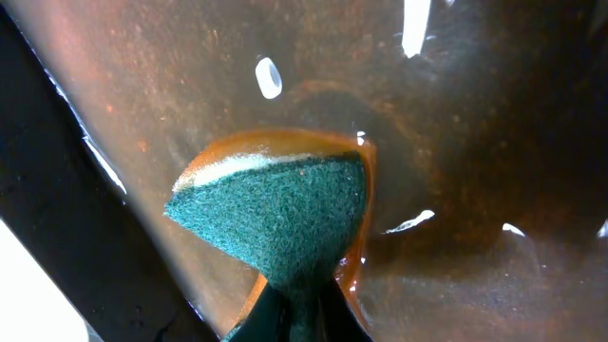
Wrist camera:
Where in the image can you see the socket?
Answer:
no socket in view
How far off is the green sponge near (275, 214) from whoever took this picture? Answer in cm. Leave out the unit.
Answer:
7.7
